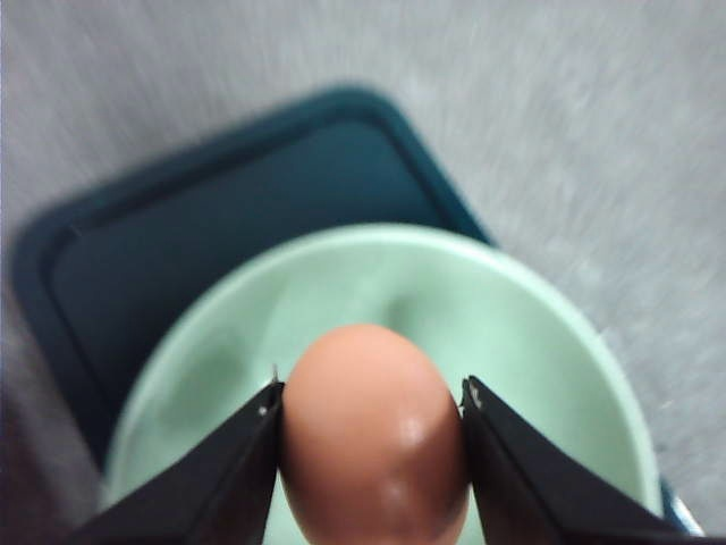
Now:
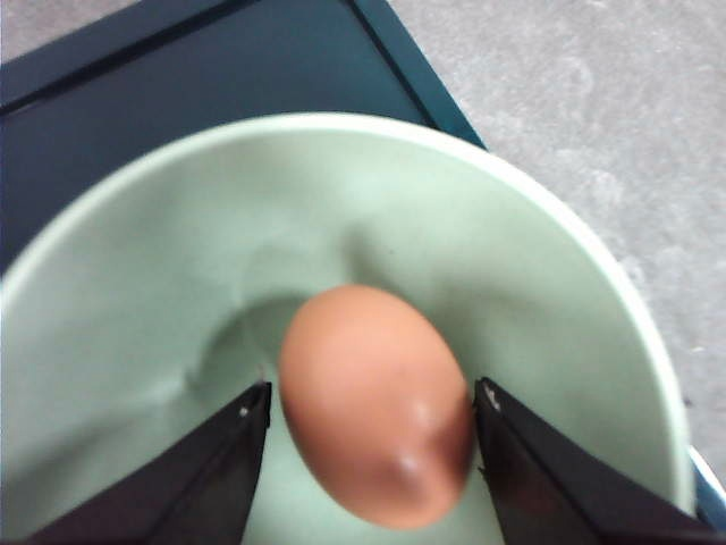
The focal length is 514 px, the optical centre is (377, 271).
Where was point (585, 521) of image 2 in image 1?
on the gripper
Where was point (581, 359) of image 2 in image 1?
[571, 403]
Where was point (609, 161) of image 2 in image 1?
[589, 251]
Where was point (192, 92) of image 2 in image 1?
[266, 197]
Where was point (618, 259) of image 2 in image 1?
[599, 330]
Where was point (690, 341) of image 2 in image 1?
[660, 398]
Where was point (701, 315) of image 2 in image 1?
[669, 376]
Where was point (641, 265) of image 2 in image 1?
[619, 334]
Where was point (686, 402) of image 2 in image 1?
[660, 449]
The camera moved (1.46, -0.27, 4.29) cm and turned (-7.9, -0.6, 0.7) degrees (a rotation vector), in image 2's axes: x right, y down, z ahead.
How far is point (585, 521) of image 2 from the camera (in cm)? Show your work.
Same point in image 1: it moves with the camera, so can't triangulate
Depth ≈ 7.2 cm
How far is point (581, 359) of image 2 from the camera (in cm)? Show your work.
Same point in image 1: (571, 403)
Lens distortion: small
With the camera's turn undone = (571, 403) rotated by (7.9, 0.6, -0.7) degrees = (573, 328)
Parallax in y = 328 − 359 = -31 px
Pixels from centre = 328 − 271 = 57 px
Depth = (focal length × move down − pixels from centre × move ahead) / parallax = (514 × (-0.27) − 57 × 4.29) / (-31) = (-138.78 − 244.53) / (-31) = -383.31 / (-31) = 12.4 cm
